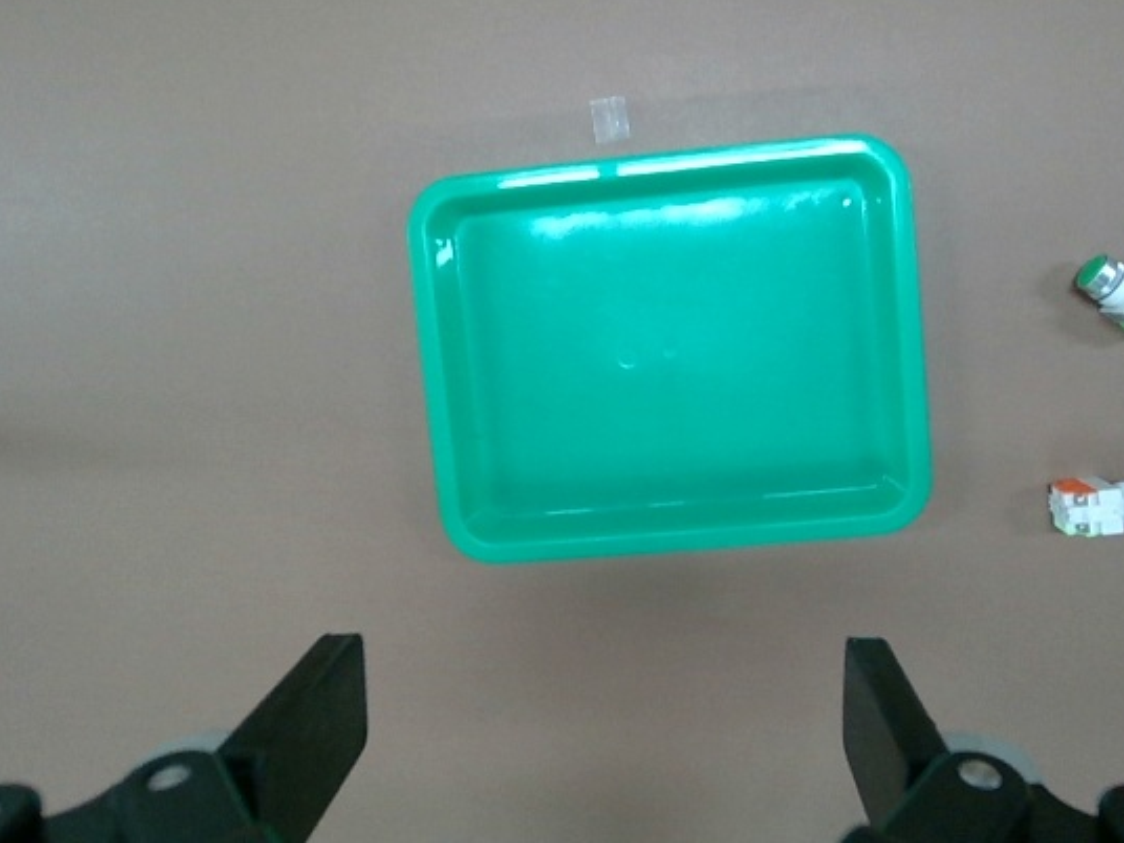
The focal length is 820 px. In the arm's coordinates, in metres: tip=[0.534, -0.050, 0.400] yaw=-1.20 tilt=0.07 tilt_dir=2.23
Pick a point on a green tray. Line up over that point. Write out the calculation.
Green tray: at (676, 353)
Going straight down, the gripper lands at: (683, 375)
Error right in the image ~ -0.006 m
Error up in the image ~ 0.015 m
Image right, in the arm's axes = (cos(yaw), sin(yaw)) = (cos(-1.20), sin(-1.20)) = (0.362, -0.932)
Image up, in the arm's axes = (-sin(yaw), cos(yaw)) = (0.932, 0.362)
Move = error right * image right + error up * image up = -0.006 * (0.362, -0.932) + 0.015 * (0.932, 0.362) = (0.012, 0.011) m
Target = tip + move = (0.534, -0.050) + (0.012, 0.011) = (0.546, -0.039) m
Length of the move = sqrt(0.012**2 + 0.011**2) = 0.016 m
Lined up to begin with (within 0.02 m)? 0.016 < 0.02, so yes
